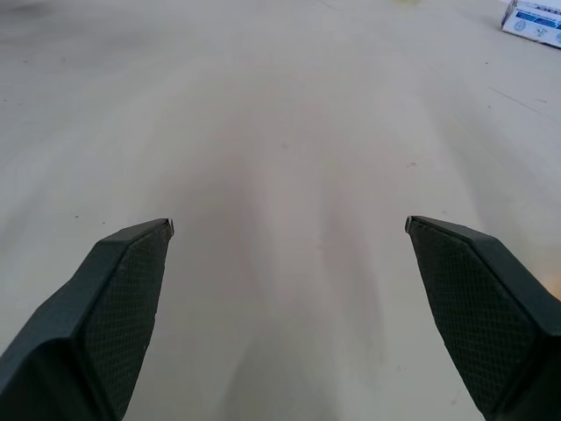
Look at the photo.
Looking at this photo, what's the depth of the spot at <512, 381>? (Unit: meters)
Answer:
Maybe 0.061 meters.
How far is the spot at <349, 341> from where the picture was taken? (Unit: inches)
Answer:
I'd estimate 5.3 inches.
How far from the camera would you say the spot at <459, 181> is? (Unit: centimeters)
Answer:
It's roughly 21.9 centimeters from the lens.
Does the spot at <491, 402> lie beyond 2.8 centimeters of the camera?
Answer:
yes
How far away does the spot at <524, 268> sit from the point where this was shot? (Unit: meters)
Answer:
Maybe 0.066 meters.
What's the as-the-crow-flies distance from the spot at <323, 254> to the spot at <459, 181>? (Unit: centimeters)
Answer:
It comes to 11.9 centimeters.
